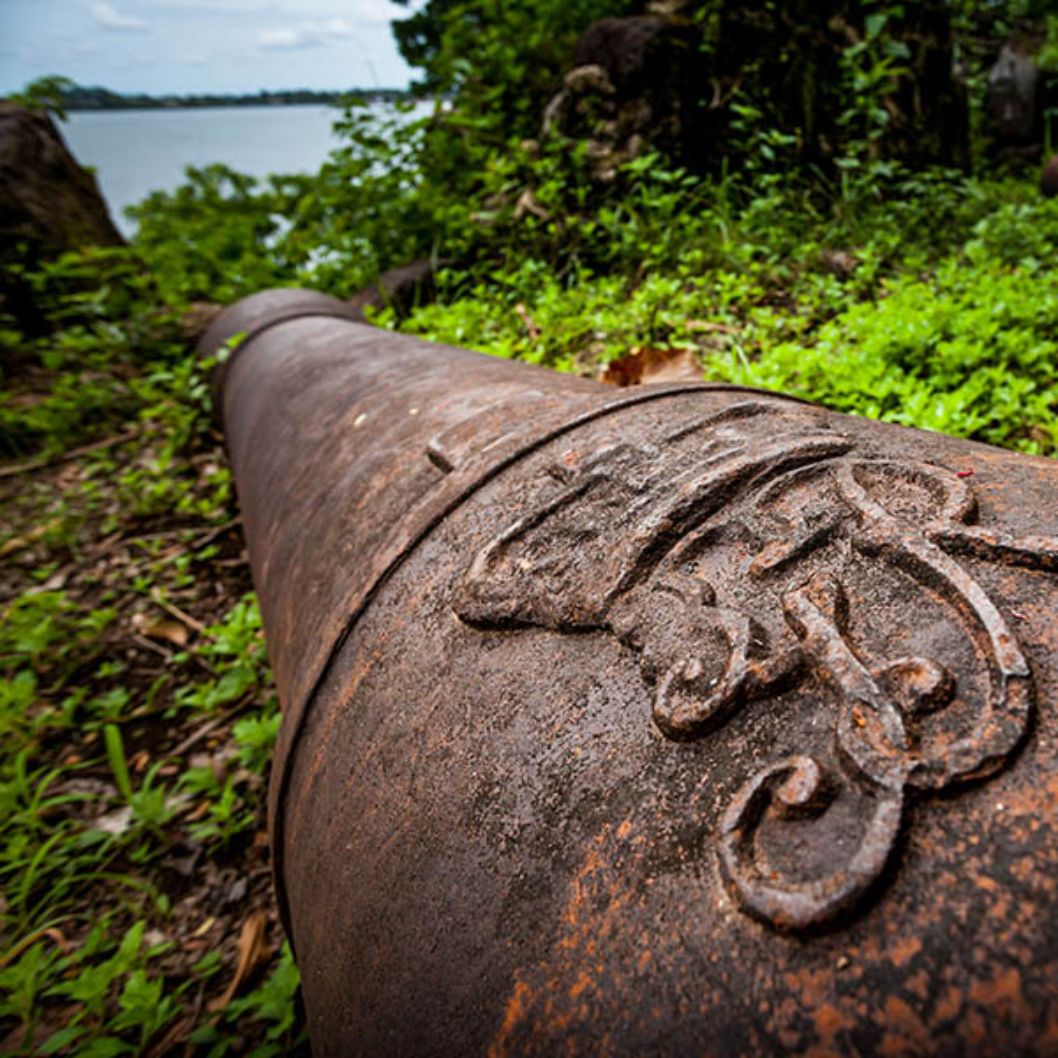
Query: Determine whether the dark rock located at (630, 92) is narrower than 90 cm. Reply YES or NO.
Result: YES
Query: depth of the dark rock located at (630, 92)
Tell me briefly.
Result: The dark rock located at (630, 92) lies at roughly 388.2 cm from the camera.
